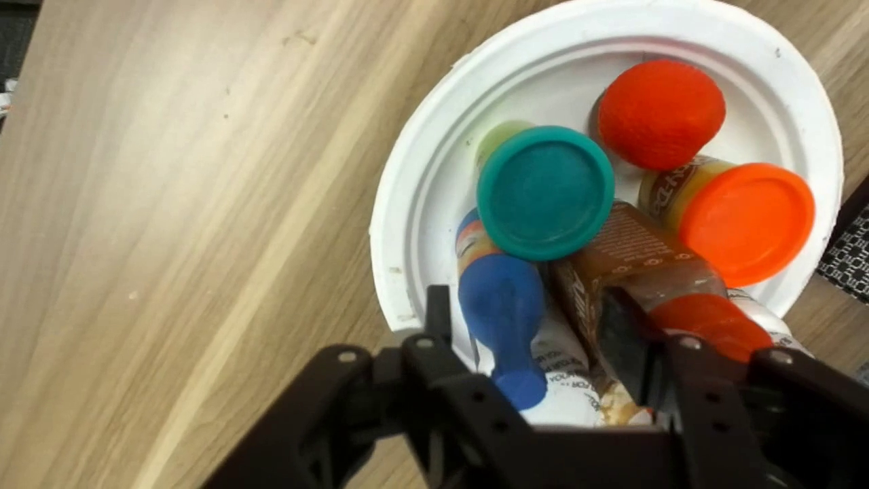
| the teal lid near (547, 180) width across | 5.0 cm. |
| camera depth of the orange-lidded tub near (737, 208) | 19.3 cm. |
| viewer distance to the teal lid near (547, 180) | 18.3 cm. |
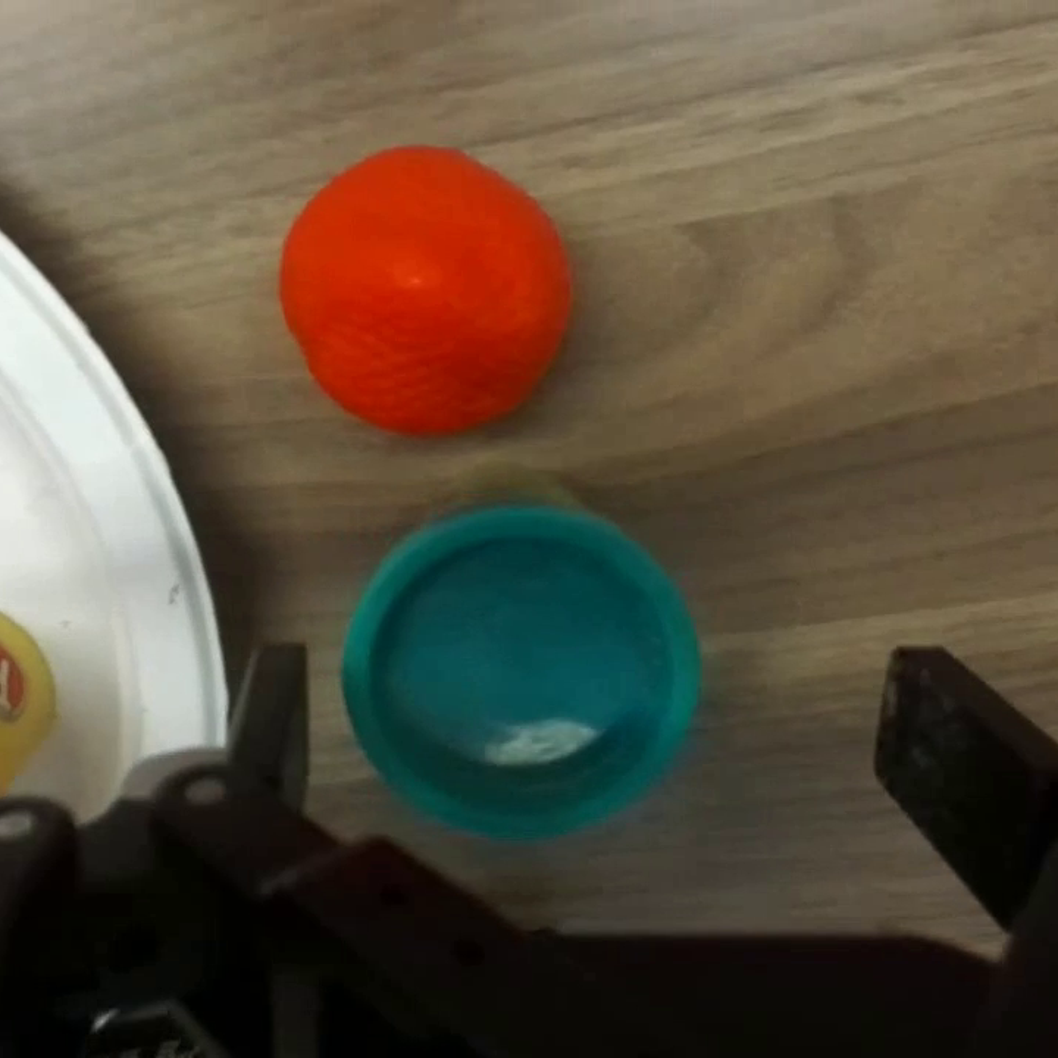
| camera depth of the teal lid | 16.1 cm. |
